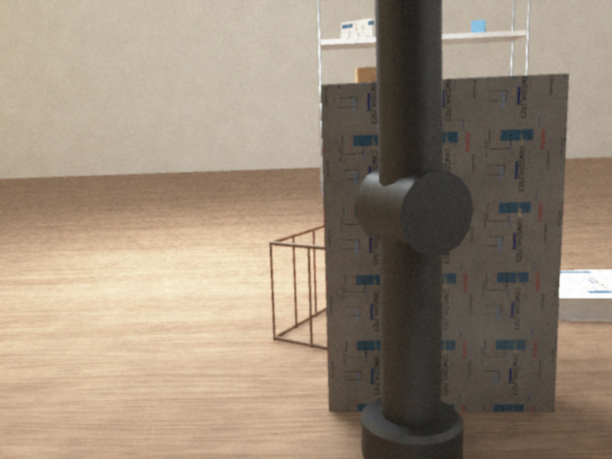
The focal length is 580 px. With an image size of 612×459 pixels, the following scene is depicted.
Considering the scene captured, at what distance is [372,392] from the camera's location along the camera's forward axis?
51.0 centimetres

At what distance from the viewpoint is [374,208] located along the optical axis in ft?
1.319

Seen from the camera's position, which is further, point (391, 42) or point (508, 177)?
point (508, 177)

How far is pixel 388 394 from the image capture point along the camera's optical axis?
423 mm

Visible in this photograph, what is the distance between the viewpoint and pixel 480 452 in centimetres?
44.8

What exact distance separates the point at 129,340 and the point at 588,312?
566 millimetres

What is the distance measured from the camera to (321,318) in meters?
0.770

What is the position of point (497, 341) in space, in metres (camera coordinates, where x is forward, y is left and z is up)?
(0.499, -0.161, -0.095)

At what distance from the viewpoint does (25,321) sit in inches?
31.03

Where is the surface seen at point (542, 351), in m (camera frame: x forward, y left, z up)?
(0.499, -0.198, -0.102)

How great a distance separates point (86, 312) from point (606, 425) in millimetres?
651

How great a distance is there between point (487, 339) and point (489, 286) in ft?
0.151

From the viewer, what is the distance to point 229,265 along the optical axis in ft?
3.572

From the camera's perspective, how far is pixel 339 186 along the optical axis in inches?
18.93

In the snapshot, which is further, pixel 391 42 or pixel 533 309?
pixel 533 309

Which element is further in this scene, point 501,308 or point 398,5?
point 501,308

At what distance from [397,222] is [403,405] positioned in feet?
0.443

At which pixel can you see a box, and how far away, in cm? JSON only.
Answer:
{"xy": [490, 263], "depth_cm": 48.8}
